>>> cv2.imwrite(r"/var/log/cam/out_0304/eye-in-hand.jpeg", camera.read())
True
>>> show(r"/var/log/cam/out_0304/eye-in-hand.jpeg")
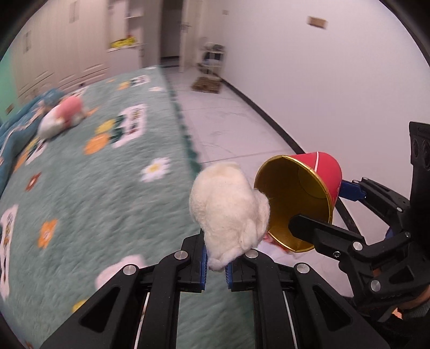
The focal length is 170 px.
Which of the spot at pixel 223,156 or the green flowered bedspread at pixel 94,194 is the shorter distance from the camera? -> the green flowered bedspread at pixel 94,194
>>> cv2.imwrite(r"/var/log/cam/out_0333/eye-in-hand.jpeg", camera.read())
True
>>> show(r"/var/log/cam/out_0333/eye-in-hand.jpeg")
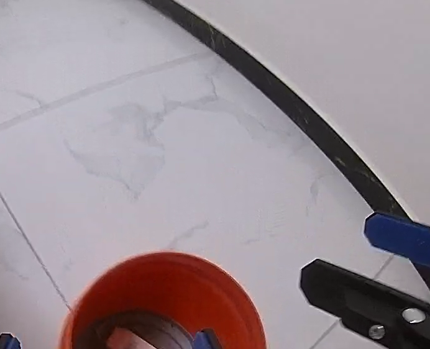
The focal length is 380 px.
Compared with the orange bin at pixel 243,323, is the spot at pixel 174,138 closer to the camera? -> no
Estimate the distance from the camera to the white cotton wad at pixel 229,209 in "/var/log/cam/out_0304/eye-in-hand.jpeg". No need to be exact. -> 3 inches
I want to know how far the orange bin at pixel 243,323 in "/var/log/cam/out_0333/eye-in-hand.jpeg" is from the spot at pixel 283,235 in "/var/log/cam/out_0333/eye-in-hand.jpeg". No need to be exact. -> 17 inches
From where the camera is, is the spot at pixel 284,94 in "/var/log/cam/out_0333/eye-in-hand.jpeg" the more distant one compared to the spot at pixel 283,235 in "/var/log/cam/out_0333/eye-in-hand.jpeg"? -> yes
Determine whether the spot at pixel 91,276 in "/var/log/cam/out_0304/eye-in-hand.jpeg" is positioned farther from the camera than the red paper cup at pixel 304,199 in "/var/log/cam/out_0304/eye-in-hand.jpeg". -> yes
